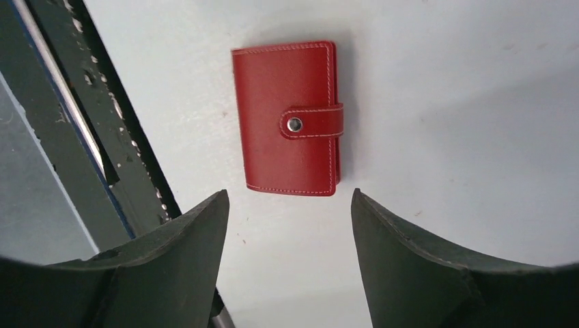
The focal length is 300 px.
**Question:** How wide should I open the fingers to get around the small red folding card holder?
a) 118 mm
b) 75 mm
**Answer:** b

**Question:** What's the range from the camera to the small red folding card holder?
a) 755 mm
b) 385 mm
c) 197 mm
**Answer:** c

